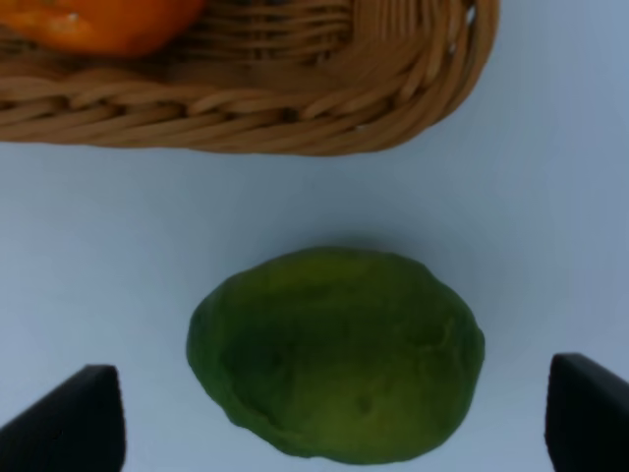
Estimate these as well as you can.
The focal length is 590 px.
Find the tan basket. Give the pixel, then the depth in millimetres.
246,99, 135 mm
How far away does point 362,398 sit from the point where this was shot (millimetres)? Number only.
138
Point 566,447 — depth (millimetres)? Number only.
111
Give me the range from the camera to the citrus located at 336,354. Answer in millimetres. Number only.
141
